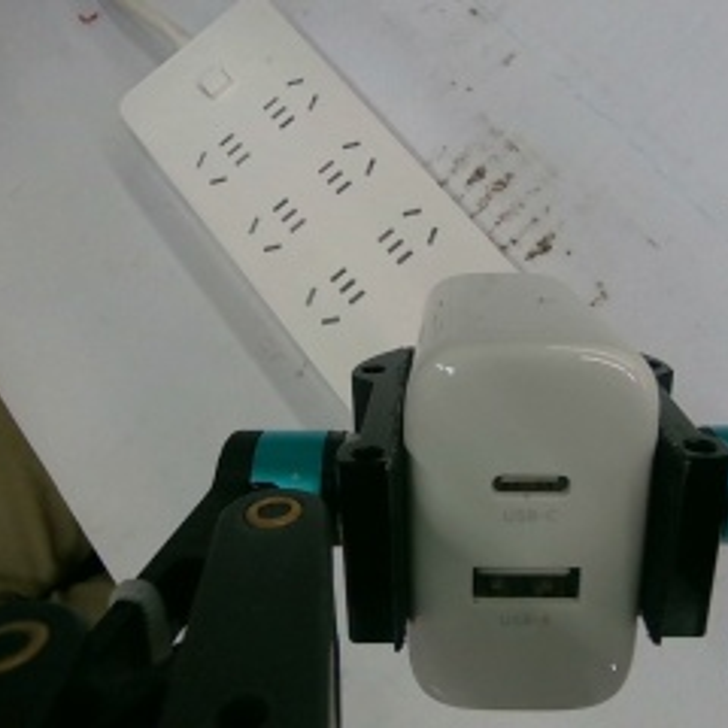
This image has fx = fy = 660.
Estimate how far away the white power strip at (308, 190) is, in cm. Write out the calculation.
True size ≈ 8.5 cm
Edge pixels: (231, 255), (384, 127)
Size in pixels = √((384 − 231)² + (255 − 127)²) = 199 px
Depth = focal length × true size / size in pixels = 660 × 8.5 / 199 = 28.2 cm
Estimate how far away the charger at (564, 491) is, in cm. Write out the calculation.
True size ≈ 2.8 cm
Edge pixels: (411, 491), (647, 491)
Size in pixels = 647 − 411 = 236 px
Depth = focal length × true size / size in pixels = 660 × 2.8 / 236 = 7.8 cm
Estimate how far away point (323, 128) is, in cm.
28.4
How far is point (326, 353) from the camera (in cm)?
26.5
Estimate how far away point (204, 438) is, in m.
0.295
